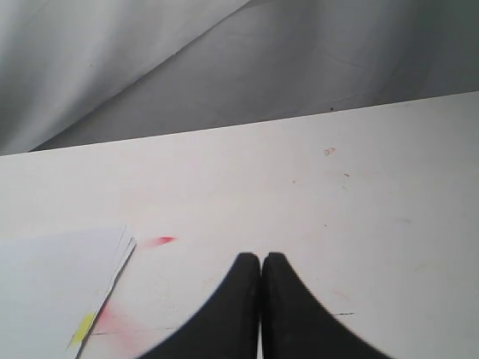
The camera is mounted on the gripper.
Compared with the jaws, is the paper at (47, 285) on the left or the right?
left

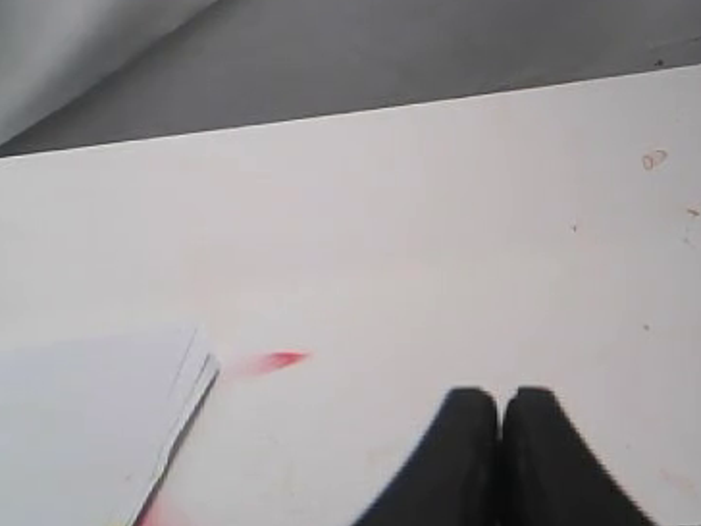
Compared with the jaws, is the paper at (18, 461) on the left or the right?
left

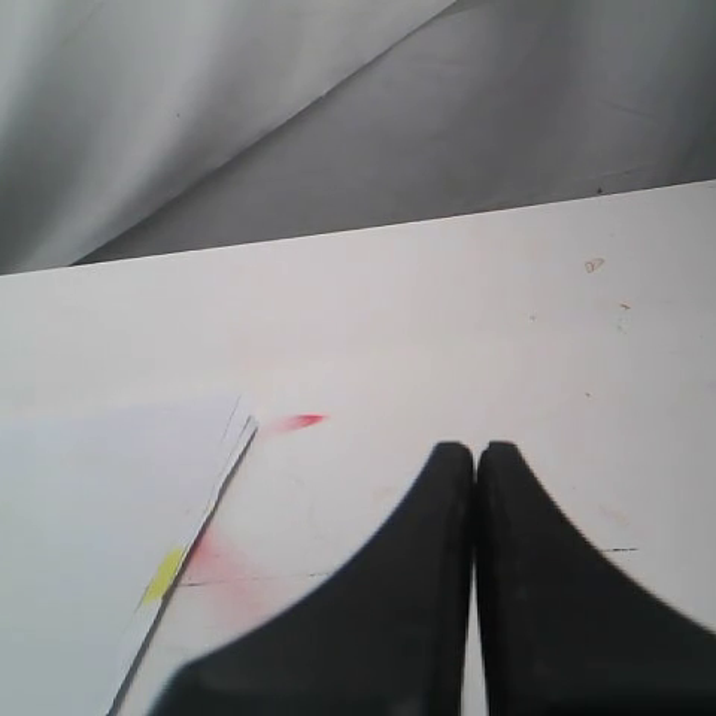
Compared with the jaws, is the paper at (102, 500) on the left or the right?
left

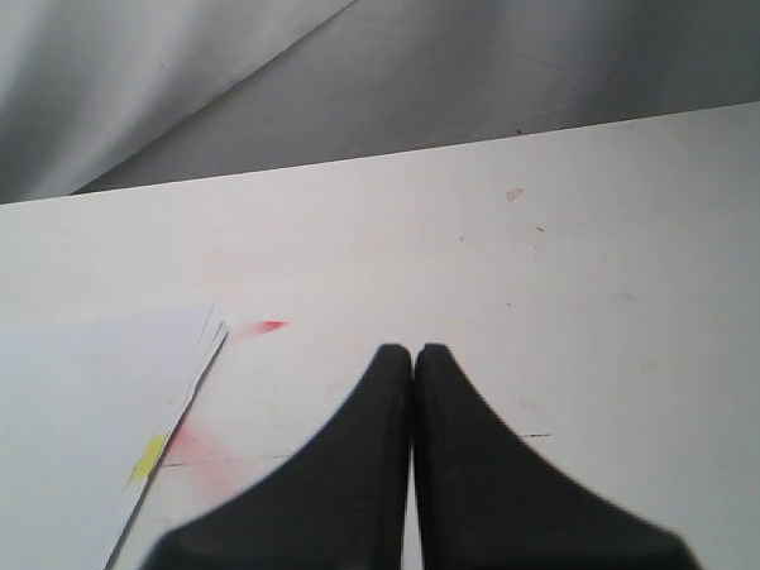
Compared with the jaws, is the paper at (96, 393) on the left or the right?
left

